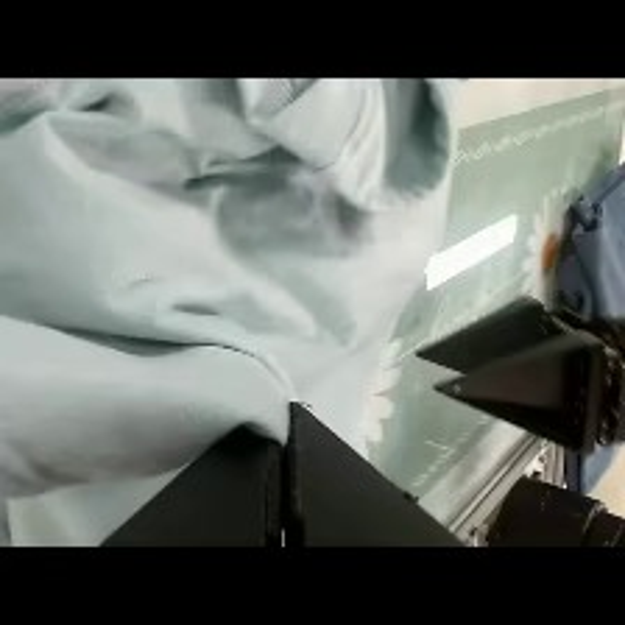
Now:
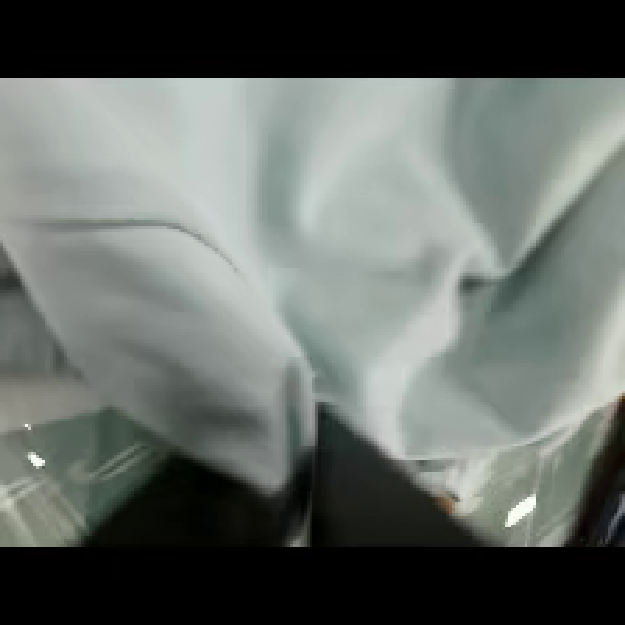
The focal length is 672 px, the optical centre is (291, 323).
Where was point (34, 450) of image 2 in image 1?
out of view
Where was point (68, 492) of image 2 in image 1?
out of view
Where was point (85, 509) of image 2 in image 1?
out of view
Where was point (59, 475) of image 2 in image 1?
out of view
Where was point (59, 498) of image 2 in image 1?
out of view
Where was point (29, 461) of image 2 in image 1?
out of view
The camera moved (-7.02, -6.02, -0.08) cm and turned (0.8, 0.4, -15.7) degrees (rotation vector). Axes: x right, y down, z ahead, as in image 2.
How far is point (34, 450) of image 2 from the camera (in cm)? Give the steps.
In image 1: out of view, so can't triangulate
Depth: about 17.2 cm
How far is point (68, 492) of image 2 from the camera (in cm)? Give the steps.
In image 1: out of view, so can't triangulate
Depth: about 18.7 cm
